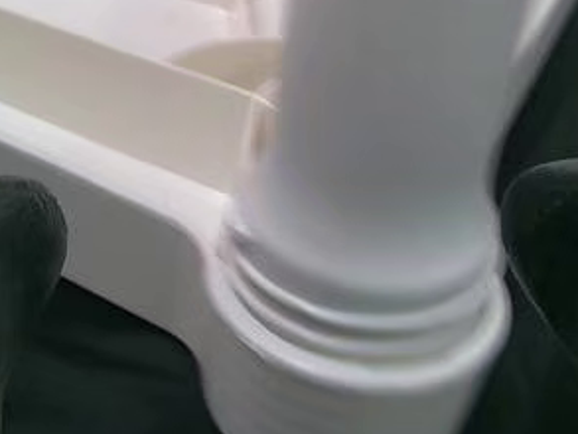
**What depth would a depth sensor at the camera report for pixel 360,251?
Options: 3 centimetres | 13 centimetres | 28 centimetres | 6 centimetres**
13 centimetres

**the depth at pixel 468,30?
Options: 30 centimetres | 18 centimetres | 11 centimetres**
11 centimetres

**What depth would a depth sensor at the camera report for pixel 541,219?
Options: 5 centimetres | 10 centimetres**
10 centimetres

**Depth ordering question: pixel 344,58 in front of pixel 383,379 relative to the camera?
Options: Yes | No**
Yes

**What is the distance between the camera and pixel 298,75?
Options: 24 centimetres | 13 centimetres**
13 centimetres

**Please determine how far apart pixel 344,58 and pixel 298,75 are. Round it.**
1 centimetre.

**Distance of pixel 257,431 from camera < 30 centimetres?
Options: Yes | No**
Yes

